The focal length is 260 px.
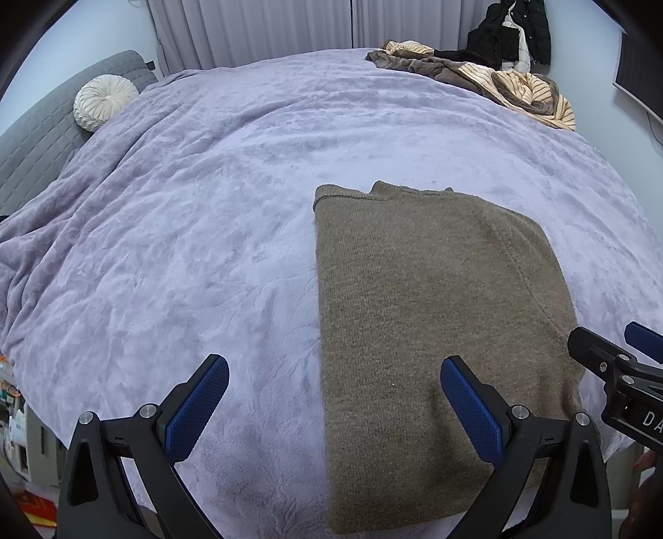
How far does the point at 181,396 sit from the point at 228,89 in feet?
3.44

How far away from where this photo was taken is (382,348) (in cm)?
14.6

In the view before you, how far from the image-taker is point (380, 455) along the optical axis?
11.3cm

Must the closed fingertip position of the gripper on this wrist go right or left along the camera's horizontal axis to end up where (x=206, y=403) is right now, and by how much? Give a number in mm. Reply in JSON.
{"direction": "left", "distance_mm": 52}

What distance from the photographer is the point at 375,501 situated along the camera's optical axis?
9.9cm

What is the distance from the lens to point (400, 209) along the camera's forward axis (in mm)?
225

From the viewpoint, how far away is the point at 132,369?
18.2 cm

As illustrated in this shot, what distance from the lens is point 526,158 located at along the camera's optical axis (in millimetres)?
337

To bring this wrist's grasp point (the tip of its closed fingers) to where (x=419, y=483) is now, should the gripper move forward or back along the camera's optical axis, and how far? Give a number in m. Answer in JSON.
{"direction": "back", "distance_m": 0.028}

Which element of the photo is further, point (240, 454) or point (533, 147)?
point (533, 147)

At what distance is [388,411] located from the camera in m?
0.12

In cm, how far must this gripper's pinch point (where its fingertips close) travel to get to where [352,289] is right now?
5.5

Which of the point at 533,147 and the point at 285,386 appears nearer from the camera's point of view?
the point at 285,386

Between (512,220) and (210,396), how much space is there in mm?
273

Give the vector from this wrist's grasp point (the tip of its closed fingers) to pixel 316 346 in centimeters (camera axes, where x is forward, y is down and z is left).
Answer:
(6.3, 1.4, 1.4)

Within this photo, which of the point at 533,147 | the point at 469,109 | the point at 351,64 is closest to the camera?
the point at 533,147

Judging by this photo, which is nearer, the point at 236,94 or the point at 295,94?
the point at 295,94

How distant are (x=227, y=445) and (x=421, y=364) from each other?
0.493 feet

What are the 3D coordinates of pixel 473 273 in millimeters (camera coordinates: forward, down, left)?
(173, -7, -105)

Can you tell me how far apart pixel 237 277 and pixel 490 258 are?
0.759 feet

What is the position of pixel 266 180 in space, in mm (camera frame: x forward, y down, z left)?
(332, -145, 95)

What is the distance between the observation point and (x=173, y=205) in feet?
1.07

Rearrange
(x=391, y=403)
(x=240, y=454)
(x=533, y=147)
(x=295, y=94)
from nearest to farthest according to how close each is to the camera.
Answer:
(x=391, y=403) → (x=240, y=454) → (x=533, y=147) → (x=295, y=94)

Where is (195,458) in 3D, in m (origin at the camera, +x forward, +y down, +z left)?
(0.143, 0.137, 0.109)

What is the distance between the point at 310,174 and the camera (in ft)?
1.09

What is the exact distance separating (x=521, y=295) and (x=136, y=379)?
344mm

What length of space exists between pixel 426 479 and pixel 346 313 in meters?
0.12
